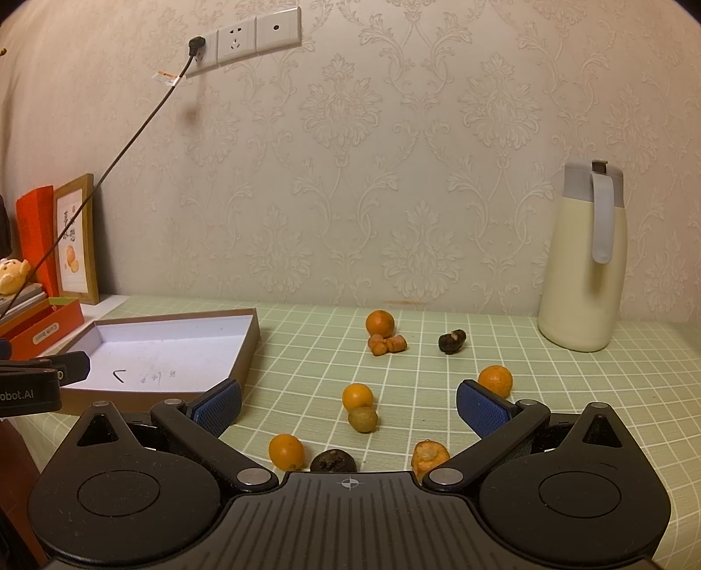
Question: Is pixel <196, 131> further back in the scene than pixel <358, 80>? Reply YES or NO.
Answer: YES.

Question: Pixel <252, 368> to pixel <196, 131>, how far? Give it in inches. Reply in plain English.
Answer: Straight-line distance, pixel <252, 368> to pixel <196, 131>: 19.0 in.

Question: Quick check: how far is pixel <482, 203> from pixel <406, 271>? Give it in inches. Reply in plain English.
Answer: As the crow flies, pixel <482, 203> to pixel <406, 271> is 6.9 in.

